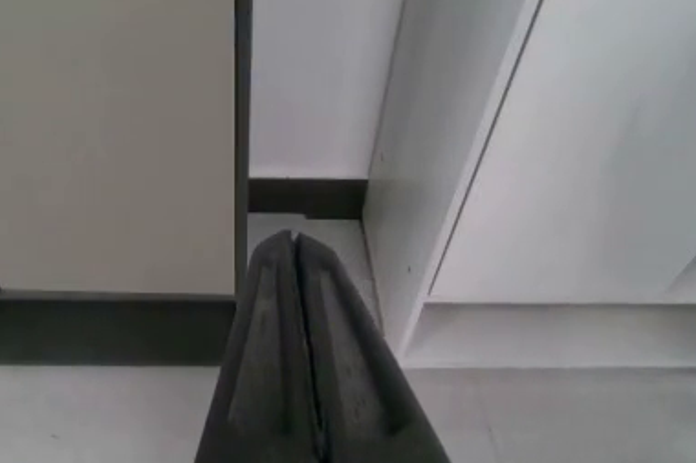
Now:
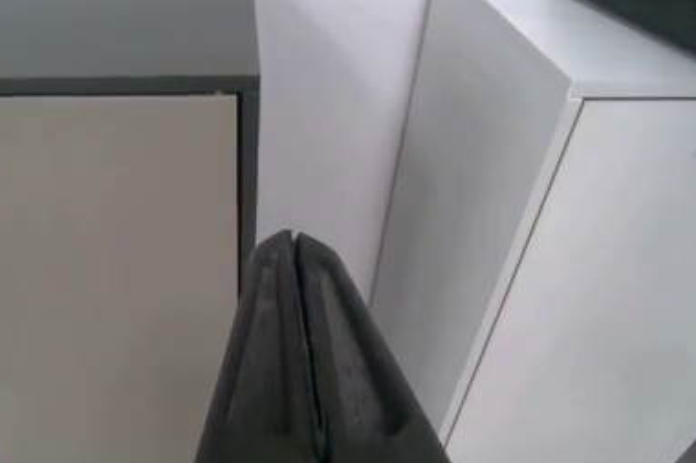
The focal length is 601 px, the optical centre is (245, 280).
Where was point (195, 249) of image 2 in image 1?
out of view
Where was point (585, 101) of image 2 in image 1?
out of view
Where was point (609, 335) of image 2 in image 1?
[648, 39]
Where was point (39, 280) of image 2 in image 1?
out of view
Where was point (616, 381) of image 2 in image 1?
[642, 112]
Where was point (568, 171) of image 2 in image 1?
out of view
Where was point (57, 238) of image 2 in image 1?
out of view
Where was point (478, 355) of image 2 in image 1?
[500, 57]
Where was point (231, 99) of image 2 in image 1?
out of view
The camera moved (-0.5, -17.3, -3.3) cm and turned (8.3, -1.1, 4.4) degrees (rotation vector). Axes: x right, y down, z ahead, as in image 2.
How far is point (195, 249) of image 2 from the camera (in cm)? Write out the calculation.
Match in image 1: out of view, so can't triangulate
Depth ≈ 38.9 cm
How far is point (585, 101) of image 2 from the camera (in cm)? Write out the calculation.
Match in image 1: out of view, so can't triangulate
Depth ≈ 32.8 cm
